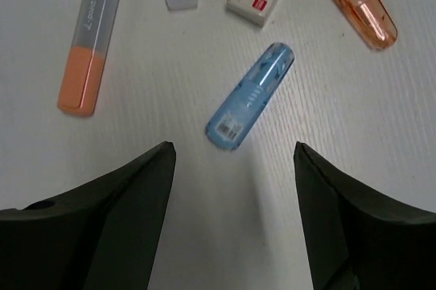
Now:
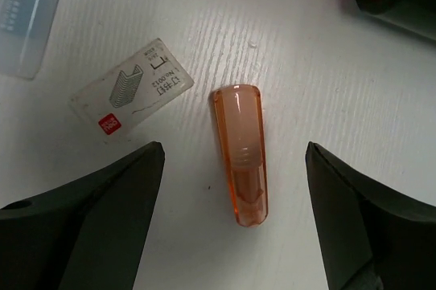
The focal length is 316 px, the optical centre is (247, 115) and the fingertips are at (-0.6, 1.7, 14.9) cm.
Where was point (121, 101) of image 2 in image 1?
out of view
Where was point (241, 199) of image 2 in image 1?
[370, 27]
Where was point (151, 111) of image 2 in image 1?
out of view
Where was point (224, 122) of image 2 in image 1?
out of view
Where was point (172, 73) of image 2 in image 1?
out of view
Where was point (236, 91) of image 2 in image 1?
out of view
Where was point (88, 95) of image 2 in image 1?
out of view
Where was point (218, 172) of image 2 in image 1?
[343, 19]
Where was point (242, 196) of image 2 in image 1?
[370, 26]
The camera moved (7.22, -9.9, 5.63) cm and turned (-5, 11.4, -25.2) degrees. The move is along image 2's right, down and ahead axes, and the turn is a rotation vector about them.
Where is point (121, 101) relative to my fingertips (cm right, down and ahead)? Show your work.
Same point in image 1: out of view, so can't triangulate
Depth by eye ≈ 15.8 cm
Right of the camera = (x − centre x) × depth ÷ focal length = (121 − 247) × 15.8 ÷ 316 = -6.3 cm
Down from the camera = (y − centre y) × depth ÷ focal length = (101 − 115) × 15.8 ÷ 316 = -0.7 cm
From the fingertips = (right, down, depth) − fingertips = (-6.3, -0.7, 15.8) − (-0.6, 1.7, 14.9) = (-5.7, -2.4, 0.9) cm
Between the fingers? no
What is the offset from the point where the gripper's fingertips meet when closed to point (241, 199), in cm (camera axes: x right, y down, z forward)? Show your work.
Same point in image 1: (370, 27)
Lens distortion: small
Without the rotation = (370, 27) rotated by (5, -11.4, 25.2) degrees = (335, 50)
Shift in y = 50 − 199 = -149 px
Pixels from centre = 50 − 115 = -65 px
Depth = (focal length × move down − pixels from centre × move ahead) ÷ shift = (316 × (-9.9) − (-65) × 5.63) ÷ (-149) = (-3128.4 − (-365.95)) ÷ (-149) = -2762.45 ÷ (-149) = 18.5 cm
Right of the camera = (x − centre x) × depth ÷ focal length = (241 − 247) × 18.5 ÷ 316 = -0.4 cm
Down from the camera = (y − centre y) × depth ÷ focal length = (199 − 115) × 18.5 ÷ 316 = 4.9 cm
From the fingertips = (right, down, depth) − fingertips = (-0.4, 4.9, 18.5) − (-0.6, 1.7, 14.9) = (0.2, 3.2, 3.6) cm
Between the fingers? no
